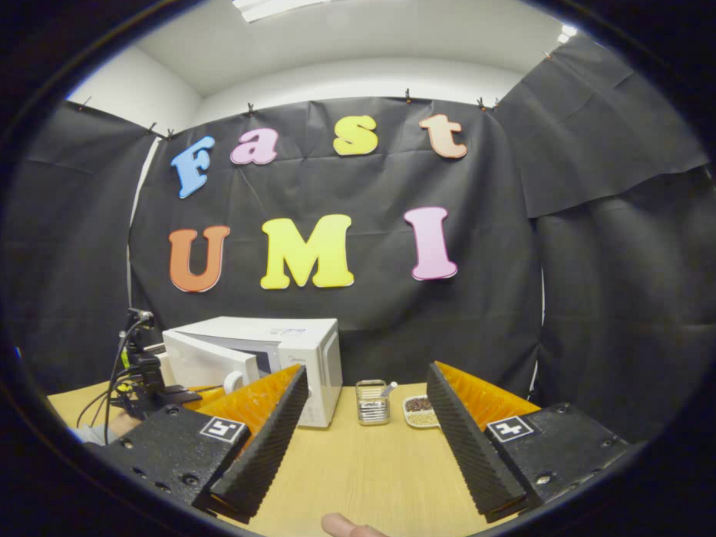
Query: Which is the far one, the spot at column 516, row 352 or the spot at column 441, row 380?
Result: The spot at column 516, row 352.
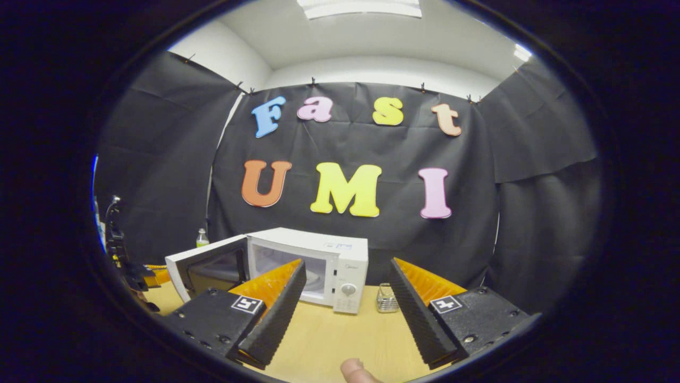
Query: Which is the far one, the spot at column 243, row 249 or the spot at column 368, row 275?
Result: The spot at column 368, row 275.
